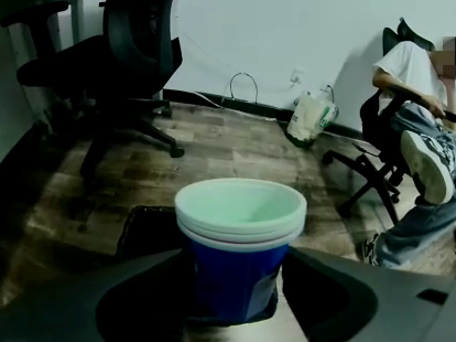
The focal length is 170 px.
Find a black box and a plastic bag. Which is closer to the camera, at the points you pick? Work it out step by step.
Black box: pixel (143, 230), depth ≈ 27.2 cm
Plastic bag: pixel (313, 119), depth ≈ 93.9 cm
Depths: 27.2 < 93.9
Closer: black box
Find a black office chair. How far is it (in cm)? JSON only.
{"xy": [136, 53], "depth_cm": 35.0}
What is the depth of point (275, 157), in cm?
93.8
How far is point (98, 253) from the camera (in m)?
0.406
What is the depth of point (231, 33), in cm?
78.8
